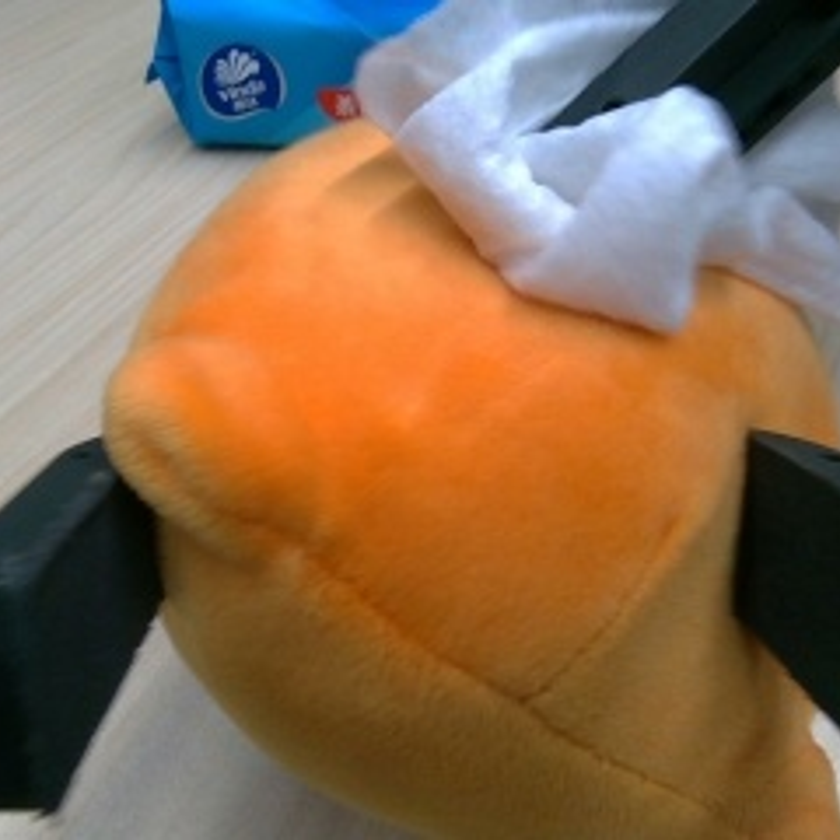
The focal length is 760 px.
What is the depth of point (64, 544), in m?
0.066
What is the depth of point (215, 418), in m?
0.071
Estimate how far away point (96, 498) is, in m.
0.073
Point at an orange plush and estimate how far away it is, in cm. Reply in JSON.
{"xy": [432, 456], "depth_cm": 7.6}
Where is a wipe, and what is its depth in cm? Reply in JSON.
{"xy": [603, 204], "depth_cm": 8.3}
